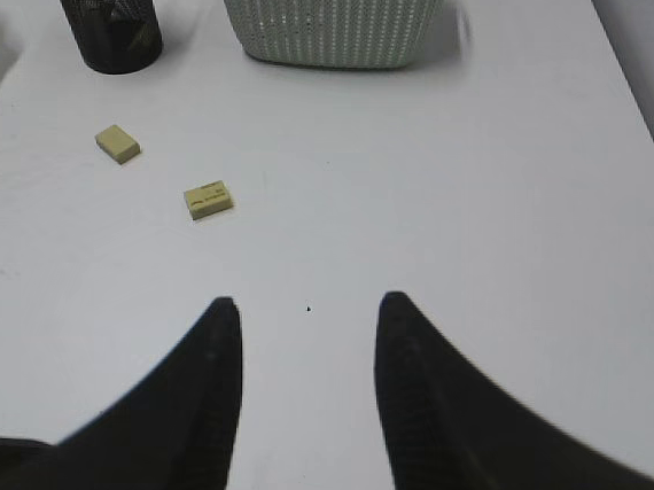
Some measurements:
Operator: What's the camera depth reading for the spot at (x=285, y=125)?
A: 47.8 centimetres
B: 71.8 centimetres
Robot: A
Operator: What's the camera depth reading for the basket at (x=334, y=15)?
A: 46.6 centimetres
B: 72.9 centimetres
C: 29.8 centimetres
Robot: A
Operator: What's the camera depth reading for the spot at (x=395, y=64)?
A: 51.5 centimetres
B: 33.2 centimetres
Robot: A
